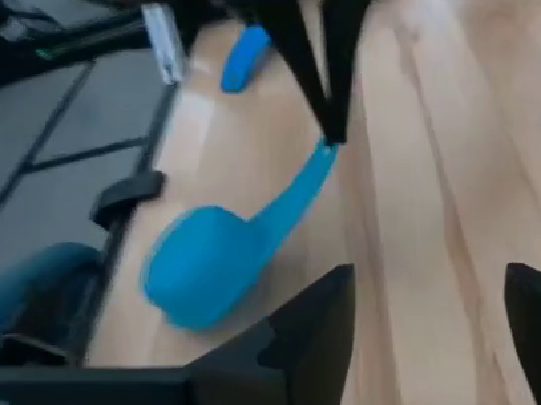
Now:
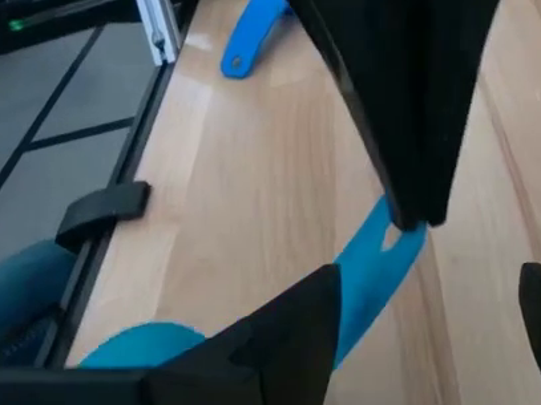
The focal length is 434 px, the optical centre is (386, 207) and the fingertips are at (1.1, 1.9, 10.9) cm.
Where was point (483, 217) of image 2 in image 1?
[412, 184]
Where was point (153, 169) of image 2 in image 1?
[168, 161]
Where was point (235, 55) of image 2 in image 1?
[232, 74]
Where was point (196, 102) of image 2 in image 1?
[201, 112]
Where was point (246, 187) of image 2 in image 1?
[242, 171]
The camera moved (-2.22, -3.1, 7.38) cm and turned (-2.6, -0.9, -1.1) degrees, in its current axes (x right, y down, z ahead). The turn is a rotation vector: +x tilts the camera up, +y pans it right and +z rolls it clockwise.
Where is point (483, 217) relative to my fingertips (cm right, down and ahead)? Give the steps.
Same point in image 1: (412, 184)
Lens distortion: small
Corrected for the turn = (412, 184) rotated by (2.6, 0.9, 1.1) degrees = (420, 165)
Disparity in x = 420 - 483 = -63 px
Pixels from centre = 420 - 386 = 34 px
Depth = (focal length × move right - pixels from centre × move ahead) / disparity = (434 × (-2.22) - 34 × 7.38) / (-63) = (-963.48 - 250.92) / (-63) = -1214.4 / (-63) = 19.3 cm
Right of the camera = (x - centre x) × depth / focal length = (483 - 386) × 19.3 / 434 = 4.3 cm
Down from the camera = (y - centre y) × depth / focal length = (217 - 207) × 19.3 / 434 = 0.4 cm
Offset = (right, down, depth) - fingertips = (4.3, 0.4, 19.3) - (1.1, 1.9, 10.9) = (3.2, -1.5, 8.4) cm
Would the fingertips close on that exact spot? no
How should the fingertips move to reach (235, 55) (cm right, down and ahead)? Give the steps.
Same point in image 1: (232, 74)
Lens distortion: small
Corrected for the turn = (232, 74) rotated by (2.6, 0.9, 1.1) degrees = (240, 50)
Disparity in x = 240 - 235 = 5 px, too small to triangulate
Depth by eye ≈ 31.2 cm
Right of the camera = (x - centre x) × depth / focal length = (235 - 386) × 31.2 / 434 = -10.9 cm
Down from the camera = (y - centre y) × depth / focal length = (55 - 207) × 31.2 / 434 = -10.9 cm
Offset = (right, down, depth) - fingertips = (-10.9, -10.9, 31.2) - (1.1, 1.9, 10.9) = (-12.0, -12.8, 20.3) cm
Would the fingertips close on that exact spot? no
